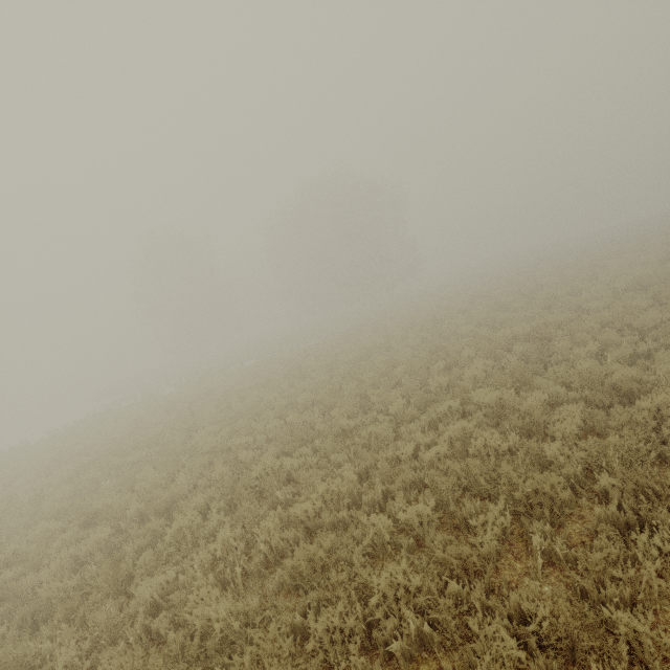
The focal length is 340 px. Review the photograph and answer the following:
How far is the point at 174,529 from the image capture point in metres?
6.06

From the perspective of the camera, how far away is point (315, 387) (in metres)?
13.0

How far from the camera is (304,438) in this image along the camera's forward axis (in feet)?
28.3

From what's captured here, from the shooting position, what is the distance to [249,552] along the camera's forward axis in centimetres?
568

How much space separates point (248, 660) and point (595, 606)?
3.43 meters

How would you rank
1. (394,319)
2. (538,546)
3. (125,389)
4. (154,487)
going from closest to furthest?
(538,546) < (154,487) < (394,319) < (125,389)

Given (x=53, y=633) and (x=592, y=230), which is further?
(x=592, y=230)

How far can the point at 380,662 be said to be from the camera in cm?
334

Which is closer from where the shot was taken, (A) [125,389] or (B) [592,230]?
(A) [125,389]

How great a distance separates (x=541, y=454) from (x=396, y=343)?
33.5 feet

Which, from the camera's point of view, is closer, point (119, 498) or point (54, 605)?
point (54, 605)

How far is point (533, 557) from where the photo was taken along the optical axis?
4074mm

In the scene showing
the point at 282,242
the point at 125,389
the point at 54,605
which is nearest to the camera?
the point at 54,605

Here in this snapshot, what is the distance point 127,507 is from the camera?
768 centimetres

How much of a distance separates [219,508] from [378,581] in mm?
4415

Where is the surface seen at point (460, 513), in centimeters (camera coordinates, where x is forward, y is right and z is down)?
(470, 175, 250)

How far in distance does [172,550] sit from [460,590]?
16.1 feet

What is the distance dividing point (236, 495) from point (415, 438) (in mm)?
4057
